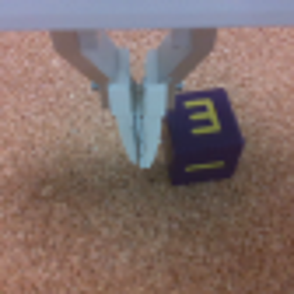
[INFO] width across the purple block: 3.3cm
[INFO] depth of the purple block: 17.3cm
